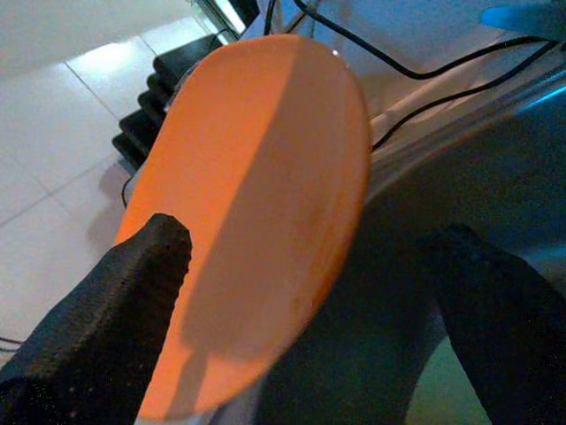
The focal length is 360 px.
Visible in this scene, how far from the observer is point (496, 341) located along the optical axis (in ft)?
0.230

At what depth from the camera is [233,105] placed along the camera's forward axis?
0.243m

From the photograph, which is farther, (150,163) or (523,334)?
(150,163)

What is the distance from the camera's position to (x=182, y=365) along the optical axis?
0.548ft

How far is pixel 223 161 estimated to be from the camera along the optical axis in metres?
0.233

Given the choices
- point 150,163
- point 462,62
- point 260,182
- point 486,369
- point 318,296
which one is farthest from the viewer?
point 462,62

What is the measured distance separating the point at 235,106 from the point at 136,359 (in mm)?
198

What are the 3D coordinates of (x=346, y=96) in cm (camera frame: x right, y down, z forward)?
(2.8, -4.8, 15.4)

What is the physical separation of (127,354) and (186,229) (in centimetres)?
3.8

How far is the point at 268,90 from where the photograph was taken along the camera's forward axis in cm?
21.9

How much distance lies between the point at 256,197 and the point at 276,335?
8.3 centimetres

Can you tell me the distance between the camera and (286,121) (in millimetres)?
198

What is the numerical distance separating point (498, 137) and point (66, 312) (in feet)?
1.166

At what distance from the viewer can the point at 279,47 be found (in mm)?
215

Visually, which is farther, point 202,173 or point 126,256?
point 202,173

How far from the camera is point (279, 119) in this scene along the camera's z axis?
0.204 meters

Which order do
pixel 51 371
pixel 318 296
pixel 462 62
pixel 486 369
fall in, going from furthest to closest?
pixel 462 62, pixel 318 296, pixel 486 369, pixel 51 371

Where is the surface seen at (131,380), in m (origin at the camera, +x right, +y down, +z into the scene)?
(-0.029, 0.033, 0.067)

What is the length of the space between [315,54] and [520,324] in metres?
0.163

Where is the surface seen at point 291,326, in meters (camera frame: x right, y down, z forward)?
(0.003, 0.042, 0.125)

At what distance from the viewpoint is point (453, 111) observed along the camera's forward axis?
379 millimetres

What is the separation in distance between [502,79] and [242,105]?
27.6cm

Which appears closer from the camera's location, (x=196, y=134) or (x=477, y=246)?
(x=477, y=246)
